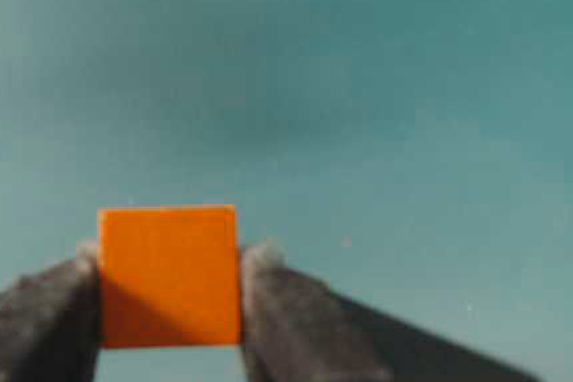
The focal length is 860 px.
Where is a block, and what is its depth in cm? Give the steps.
Location: (170, 276)
Endpoints: (167, 208), (171, 346)
Size in the image = √((171 - 167)² + (346 - 208)²) = 138 px
True size ≈ 2.3 cm
Distance from the camera = focal length × true size / size in the image = 860 × 2.3 / 138 = 14.3 cm
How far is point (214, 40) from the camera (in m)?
0.321
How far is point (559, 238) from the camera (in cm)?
30.3
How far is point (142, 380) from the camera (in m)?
0.316
